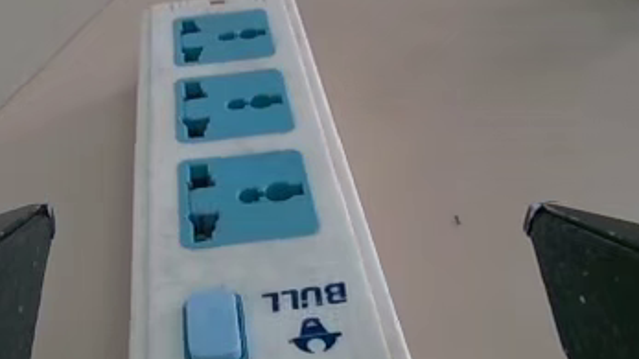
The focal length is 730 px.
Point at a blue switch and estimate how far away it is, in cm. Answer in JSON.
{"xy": [214, 321], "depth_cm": 14.7}
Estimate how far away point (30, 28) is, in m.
0.344
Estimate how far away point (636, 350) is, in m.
0.078
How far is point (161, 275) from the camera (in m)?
0.161
